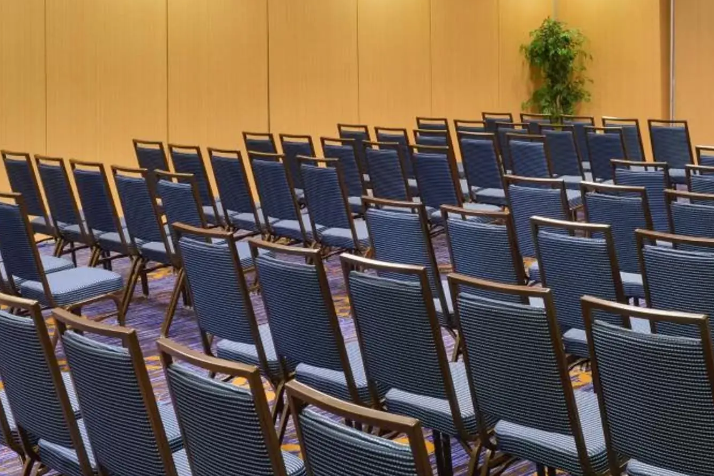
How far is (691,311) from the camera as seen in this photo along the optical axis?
425 centimetres

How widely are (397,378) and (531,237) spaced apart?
8.89ft

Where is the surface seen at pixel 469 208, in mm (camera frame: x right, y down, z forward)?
(611, -160, 6076)

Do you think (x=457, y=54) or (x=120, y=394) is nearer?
(x=120, y=394)

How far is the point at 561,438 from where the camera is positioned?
3383 mm

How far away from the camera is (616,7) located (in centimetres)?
1490

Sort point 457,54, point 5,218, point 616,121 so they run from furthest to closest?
point 457,54
point 616,121
point 5,218

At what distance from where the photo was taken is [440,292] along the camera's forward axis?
4.98 m

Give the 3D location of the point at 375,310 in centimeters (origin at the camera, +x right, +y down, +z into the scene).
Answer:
(6, 24, 369)

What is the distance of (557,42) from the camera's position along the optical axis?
1512 cm

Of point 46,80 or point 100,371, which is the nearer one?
point 100,371

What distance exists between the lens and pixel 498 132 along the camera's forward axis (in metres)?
9.28

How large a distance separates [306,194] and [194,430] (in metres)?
4.61

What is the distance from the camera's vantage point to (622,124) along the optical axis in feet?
36.4

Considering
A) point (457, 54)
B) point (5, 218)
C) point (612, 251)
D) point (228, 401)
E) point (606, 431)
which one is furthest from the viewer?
point (457, 54)

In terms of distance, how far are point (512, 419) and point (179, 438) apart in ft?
3.31

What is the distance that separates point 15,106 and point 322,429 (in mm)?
8717

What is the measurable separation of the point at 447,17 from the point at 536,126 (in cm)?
483

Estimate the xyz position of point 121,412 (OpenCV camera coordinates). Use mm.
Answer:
(-603, 448, 2972)

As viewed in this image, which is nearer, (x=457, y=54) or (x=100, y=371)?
(x=100, y=371)

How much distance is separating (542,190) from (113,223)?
274 centimetres

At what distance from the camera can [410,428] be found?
83.2 inches

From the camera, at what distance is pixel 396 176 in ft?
26.5
